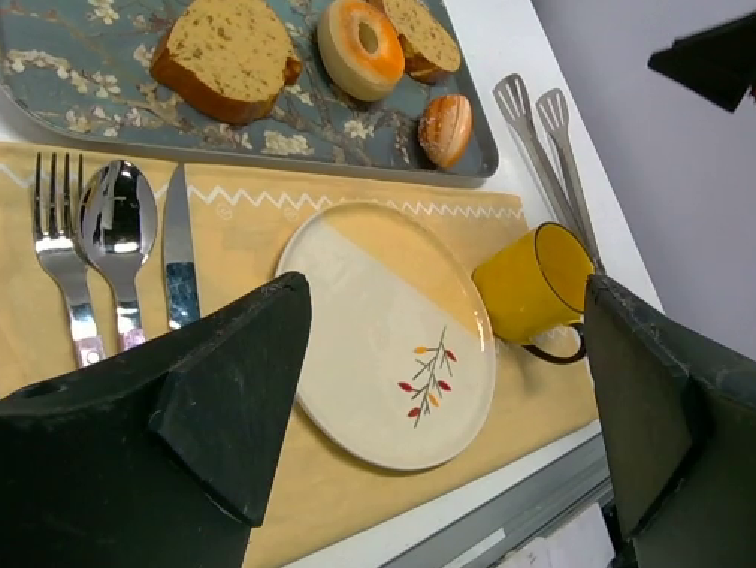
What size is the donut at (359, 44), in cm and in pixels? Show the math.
Physical size ≈ 9.3 cm
Edges: (336, 0), (384, 96)
Size in pixels = √((384 - 336)² + (96 - 0)²) = 107 px
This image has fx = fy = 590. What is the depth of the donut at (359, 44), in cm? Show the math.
Distance from the camera = focal length × physical size / size in pixels = 590 × 9.3 / 107 = 51.3 cm
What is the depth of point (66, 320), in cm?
29.8
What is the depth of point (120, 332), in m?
0.310
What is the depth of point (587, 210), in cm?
79.6
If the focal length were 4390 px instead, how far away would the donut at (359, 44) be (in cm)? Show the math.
Distance from the camera = focal length × physical size / size in pixels = 4390 × 9.3 / 107 = 381.6 cm
